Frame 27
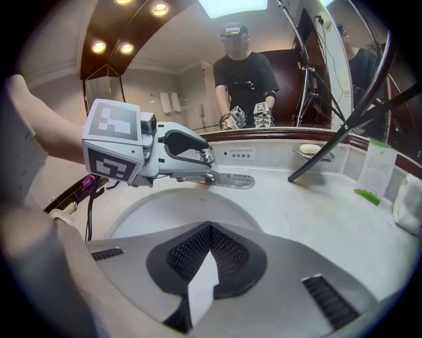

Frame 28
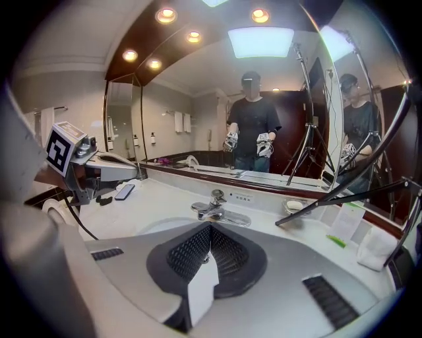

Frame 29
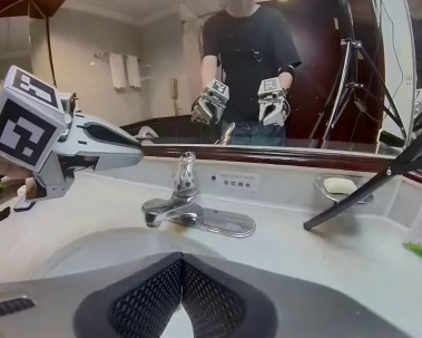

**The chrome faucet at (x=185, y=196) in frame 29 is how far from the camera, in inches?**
12.2 in

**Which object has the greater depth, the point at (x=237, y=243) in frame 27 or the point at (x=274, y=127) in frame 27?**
the point at (x=274, y=127) in frame 27

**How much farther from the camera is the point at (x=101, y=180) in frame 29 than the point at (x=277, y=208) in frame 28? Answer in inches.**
8.5 in

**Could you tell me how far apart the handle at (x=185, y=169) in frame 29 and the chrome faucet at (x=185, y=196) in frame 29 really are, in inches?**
2.0 in

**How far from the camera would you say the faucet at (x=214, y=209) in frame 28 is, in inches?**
13.5 in

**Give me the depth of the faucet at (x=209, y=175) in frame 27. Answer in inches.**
11.3 in

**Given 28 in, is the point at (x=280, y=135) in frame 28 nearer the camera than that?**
no

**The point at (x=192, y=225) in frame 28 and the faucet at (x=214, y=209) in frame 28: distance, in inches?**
10.5 in

